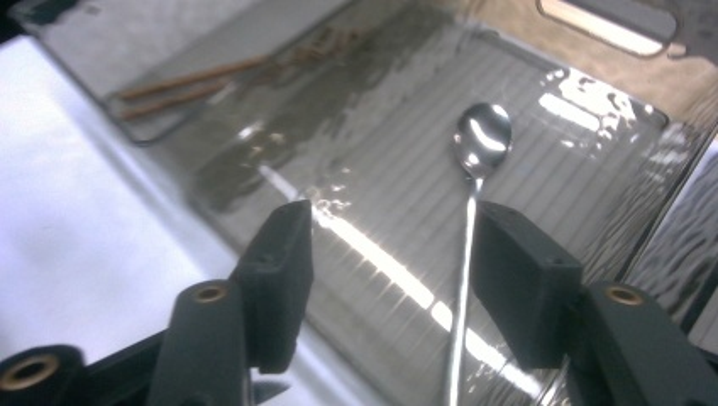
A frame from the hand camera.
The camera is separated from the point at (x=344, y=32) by 8 inches.
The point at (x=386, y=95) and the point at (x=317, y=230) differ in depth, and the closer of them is the point at (x=317, y=230).
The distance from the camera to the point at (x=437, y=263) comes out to 8 inches.
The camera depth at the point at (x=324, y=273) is 8 inches.
